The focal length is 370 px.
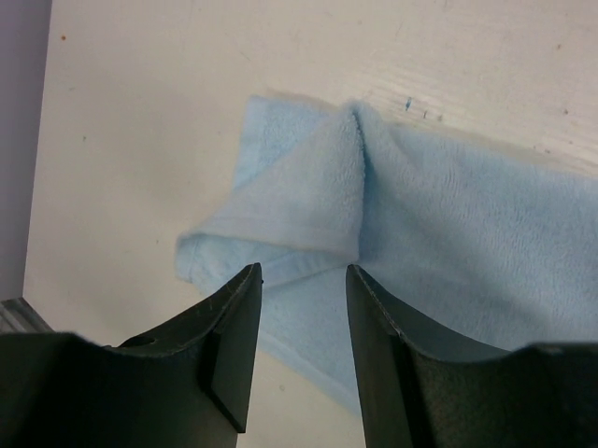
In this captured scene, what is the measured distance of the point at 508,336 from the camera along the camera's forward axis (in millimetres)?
165

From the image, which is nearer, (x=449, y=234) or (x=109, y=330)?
(x=449, y=234)

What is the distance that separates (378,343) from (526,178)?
117 mm

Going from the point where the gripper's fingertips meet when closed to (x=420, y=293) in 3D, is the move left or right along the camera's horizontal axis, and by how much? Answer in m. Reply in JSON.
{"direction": "right", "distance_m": 0.060}

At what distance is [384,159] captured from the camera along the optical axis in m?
0.170

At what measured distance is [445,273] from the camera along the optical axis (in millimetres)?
181

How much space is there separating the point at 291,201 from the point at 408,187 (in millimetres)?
57

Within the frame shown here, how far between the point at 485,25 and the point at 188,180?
0.212 meters

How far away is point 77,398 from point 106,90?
13.50 inches

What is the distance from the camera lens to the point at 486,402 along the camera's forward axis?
4.2 centimetres

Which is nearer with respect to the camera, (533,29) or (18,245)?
(533,29)

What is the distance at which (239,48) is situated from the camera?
0.785 feet

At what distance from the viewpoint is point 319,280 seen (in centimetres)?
22.5

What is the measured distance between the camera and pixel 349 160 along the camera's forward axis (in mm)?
171

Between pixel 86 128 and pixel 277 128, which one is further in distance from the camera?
pixel 86 128

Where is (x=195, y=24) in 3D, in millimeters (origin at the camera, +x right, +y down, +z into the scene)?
(-78, -144, 256)

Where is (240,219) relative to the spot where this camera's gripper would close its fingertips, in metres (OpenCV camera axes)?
(-0.035, -0.023, 0.053)

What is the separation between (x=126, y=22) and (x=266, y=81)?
0.151m

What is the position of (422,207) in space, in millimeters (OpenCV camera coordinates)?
(54, -10, 172)

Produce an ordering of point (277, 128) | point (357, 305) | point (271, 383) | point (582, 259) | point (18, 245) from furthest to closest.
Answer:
point (18, 245) → point (271, 383) → point (277, 128) → point (582, 259) → point (357, 305)

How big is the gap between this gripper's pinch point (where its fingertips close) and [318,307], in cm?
8.4

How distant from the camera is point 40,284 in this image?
16.47 inches

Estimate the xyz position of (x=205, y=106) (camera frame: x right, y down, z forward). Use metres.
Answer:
(-0.072, -0.087, 0.260)

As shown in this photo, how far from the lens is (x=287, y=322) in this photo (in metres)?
0.240

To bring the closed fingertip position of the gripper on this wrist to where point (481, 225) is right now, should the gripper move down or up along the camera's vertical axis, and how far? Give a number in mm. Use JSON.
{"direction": "up", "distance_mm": 20}

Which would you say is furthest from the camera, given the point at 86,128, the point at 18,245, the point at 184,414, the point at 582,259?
the point at 18,245
